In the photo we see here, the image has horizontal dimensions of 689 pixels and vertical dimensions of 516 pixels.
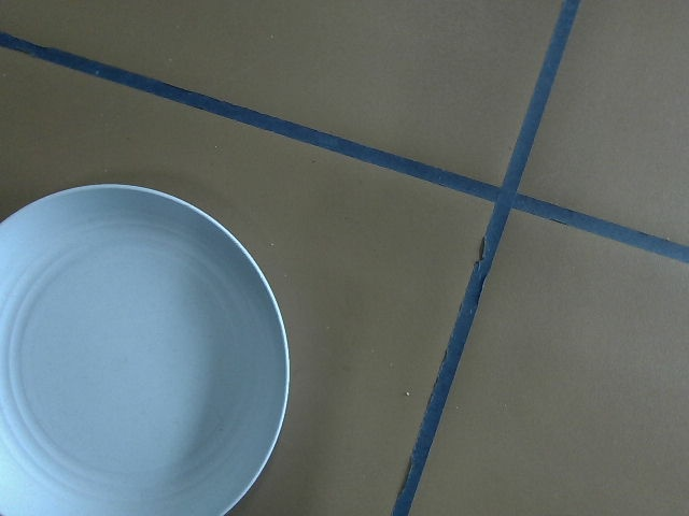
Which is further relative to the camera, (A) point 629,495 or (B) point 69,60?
(B) point 69,60

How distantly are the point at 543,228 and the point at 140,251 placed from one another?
0.260 m

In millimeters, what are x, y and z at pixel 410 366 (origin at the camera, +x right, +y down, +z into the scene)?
(42, 71, 322)

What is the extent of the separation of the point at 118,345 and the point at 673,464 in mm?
362

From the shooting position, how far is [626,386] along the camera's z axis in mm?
315

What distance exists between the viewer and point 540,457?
1.038ft

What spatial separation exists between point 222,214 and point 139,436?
155mm

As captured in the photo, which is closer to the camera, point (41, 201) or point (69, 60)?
point (41, 201)

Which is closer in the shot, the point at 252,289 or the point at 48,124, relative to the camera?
the point at 252,289

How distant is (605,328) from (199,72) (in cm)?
31.3

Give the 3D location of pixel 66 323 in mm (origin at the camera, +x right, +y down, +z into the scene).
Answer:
(-182, 43, 323)

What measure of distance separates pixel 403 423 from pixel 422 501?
2.03 inches

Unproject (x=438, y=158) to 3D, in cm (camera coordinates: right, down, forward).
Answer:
(6.0, -6.4, 32.3)

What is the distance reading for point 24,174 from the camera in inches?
13.27

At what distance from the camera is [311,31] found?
12.96 inches

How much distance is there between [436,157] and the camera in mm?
323

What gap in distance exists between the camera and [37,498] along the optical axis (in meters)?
0.313

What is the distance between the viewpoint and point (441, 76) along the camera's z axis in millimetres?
324

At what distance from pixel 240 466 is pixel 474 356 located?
0.163m

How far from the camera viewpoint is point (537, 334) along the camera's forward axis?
1.043ft

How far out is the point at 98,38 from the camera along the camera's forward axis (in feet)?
1.105
